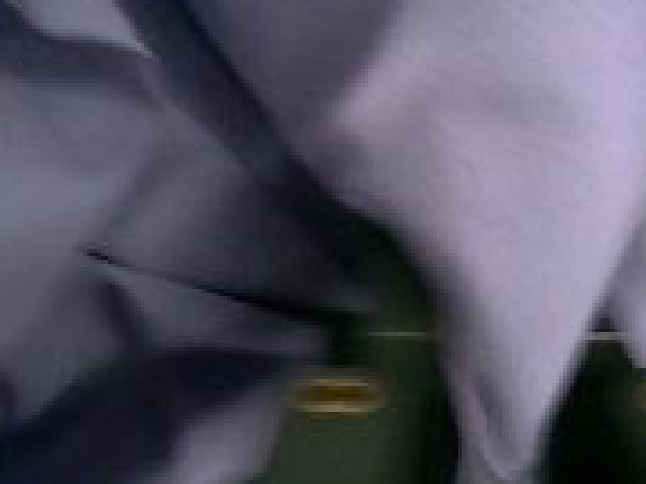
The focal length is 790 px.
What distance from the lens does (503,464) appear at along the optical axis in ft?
0.254

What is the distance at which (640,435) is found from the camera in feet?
0.215

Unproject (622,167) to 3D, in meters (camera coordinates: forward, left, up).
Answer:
(0.077, -0.030, 0.007)

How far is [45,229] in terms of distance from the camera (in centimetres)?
10.2

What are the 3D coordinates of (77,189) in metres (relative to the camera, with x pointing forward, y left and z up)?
(0.103, 0.031, 0.007)

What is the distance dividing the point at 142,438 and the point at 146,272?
2.3 centimetres

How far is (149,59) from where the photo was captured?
10.5 cm

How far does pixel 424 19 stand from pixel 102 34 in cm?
4.4

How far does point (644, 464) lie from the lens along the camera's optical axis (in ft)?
0.207

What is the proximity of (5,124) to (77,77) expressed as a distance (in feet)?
0.035

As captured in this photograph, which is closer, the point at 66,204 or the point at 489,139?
the point at 489,139

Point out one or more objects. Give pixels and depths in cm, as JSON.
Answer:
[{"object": "purple garment", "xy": [160, 102], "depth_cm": 10.6}]

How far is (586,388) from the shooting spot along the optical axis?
7.6 cm

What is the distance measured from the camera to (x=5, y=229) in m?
0.099

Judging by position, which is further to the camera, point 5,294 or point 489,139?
point 5,294

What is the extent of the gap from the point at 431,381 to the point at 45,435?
57 millimetres

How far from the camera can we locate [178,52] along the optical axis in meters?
0.106
